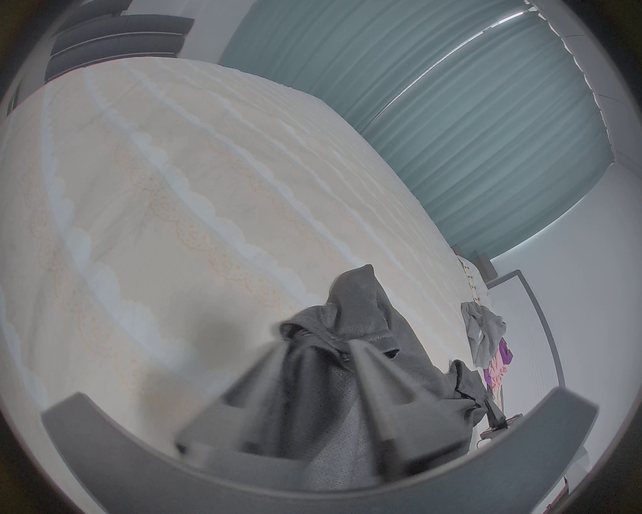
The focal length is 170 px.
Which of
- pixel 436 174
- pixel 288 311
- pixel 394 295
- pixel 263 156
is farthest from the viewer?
pixel 436 174

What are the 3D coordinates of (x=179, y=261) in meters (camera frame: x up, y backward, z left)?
(-0.003, -0.079, 0.077)

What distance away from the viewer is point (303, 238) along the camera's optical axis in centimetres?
15.0

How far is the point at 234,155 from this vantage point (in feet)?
0.469

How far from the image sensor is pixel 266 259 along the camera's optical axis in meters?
0.116

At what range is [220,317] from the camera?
0.081 m

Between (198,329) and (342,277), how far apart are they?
11.3cm

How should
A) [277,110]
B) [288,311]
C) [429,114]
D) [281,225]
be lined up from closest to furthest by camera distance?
[288,311], [281,225], [277,110], [429,114]

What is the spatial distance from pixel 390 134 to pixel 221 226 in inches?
56.67

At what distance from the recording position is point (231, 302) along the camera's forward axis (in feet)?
0.291

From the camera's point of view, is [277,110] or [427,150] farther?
[427,150]

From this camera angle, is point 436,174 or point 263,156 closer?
point 263,156

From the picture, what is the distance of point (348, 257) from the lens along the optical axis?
0.587 feet

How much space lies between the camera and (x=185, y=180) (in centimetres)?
10.0

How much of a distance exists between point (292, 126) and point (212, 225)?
0.926 ft

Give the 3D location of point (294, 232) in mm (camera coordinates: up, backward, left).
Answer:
(21, -147, 22)

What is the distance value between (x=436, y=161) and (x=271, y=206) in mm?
1472

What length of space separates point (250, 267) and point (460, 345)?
0.485 meters

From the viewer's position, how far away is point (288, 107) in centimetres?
34.2

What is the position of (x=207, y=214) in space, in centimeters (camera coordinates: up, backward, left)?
(2.8, -10.2, 7.6)

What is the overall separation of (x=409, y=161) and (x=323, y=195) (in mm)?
1330

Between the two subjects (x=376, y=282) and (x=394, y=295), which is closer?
(x=376, y=282)

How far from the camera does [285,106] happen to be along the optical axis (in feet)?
1.078
